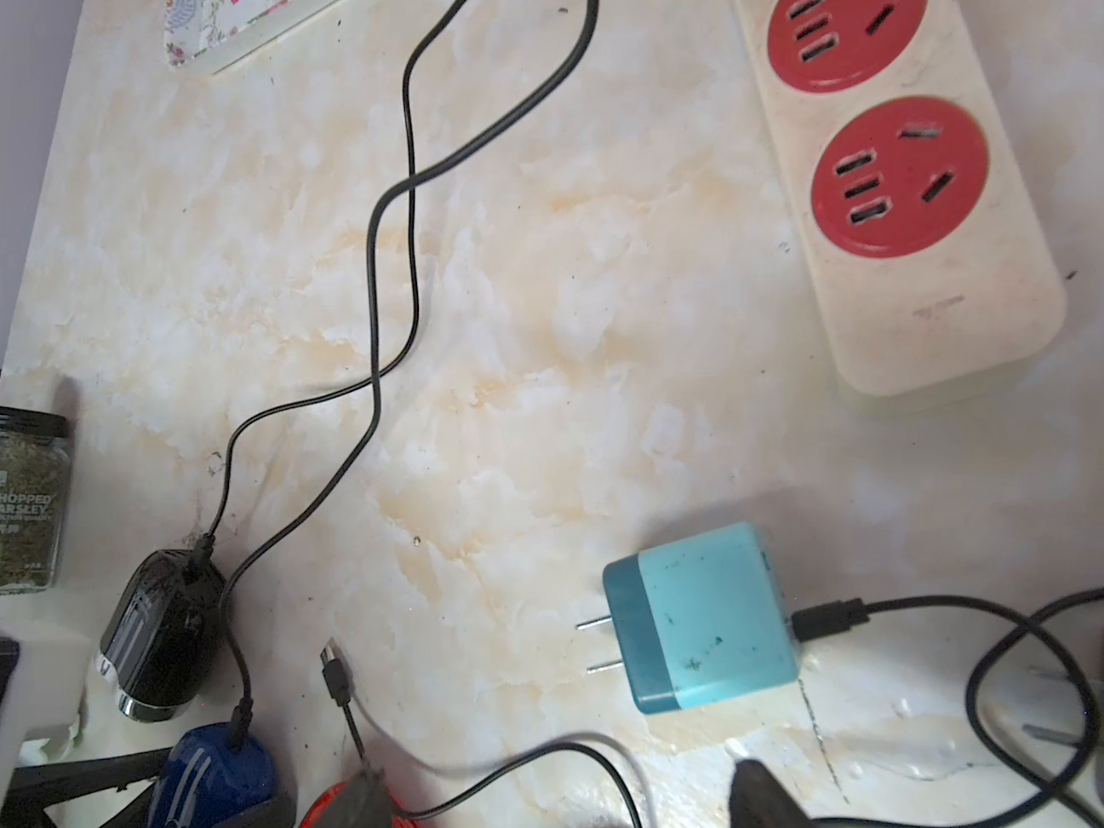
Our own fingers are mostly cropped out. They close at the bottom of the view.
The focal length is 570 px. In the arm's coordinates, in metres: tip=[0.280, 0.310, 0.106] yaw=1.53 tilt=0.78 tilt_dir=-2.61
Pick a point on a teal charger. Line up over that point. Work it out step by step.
Teal charger: at (695, 605)
Where the gripper would land: (685, 716)
Gap right in the picture ≈ 0.004 m
Gap up in the picture ≈ 0.028 m
Picture right, in the arm's axes = (cos(yaw), sin(yaw)) = (cos(1.53), sin(1.53)) = (0.041, 0.999)
Picture up, in the arm's axes = (-sin(yaw), cos(yaw)) = (-0.999, 0.041)
Move = gap right × picture right + gap up × picture up = 0.004 × (0.041, 0.999) + 0.028 × (-0.999, 0.041) = (-0.028, 0.005) m
Goal = tip + move = (0.280, 0.310) + (-0.028, 0.005) = (0.252, 0.315) m
Length of the move = √((-0.028)² + 0.005²) = 0.028 m
Lined up already (within 0.02 m)? 0.028 ≥ 0.02, so no
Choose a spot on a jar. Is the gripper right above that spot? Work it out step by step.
Jar: at (9, 495)
Where the gripper would land: (685, 716)
Gap right in the picture ≈ -0.408 m
Gap up in the picture ≈ 0.078 m
Picture right, in the arm's axes = (cos(yaw), sin(yaw)) = (cos(1.53), sin(1.53)) = (0.041, 0.999)
Picture up, in the arm's axes = (-sin(yaw), cos(yaw)) = (-0.999, 0.041)
Move = gap right × picture right + gap up × picture up = -0.408 × (0.041, 0.999) + 0.078 × (-0.999, 0.041) = (-0.095, -0.404) m
Goal = tip + move = (0.280, 0.310) + (-0.095, -0.404) = (0.185, -0.094) m
Length of the move = √((-0.095)² + (-0.404)²) = 0.415 m
Lined up (within 0.02 m)? 0.415 ≥ 0.02, so no
